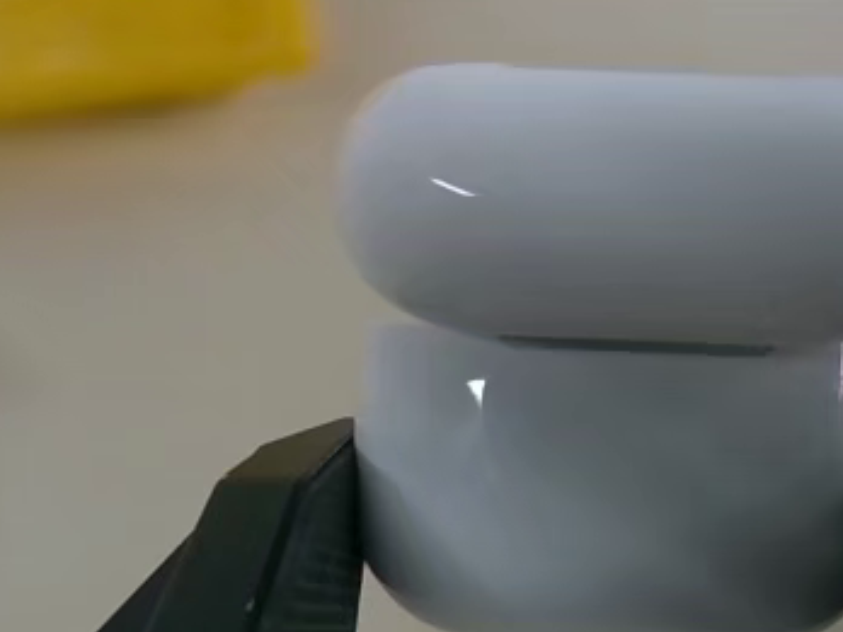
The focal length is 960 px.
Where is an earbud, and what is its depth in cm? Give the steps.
Location: (522, 202)
Edge pixels: (648, 341), (658, 73)
Span in pixels = √((658 - 648)² + (341 - 73)²) = 268 px
True span ≈ 2.2 cm
Depth = focal length · true span / span in pixels = 960 · 2.2 / 268 = 7.9 cm
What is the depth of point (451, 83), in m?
0.076
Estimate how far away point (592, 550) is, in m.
0.084
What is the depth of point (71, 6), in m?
0.219
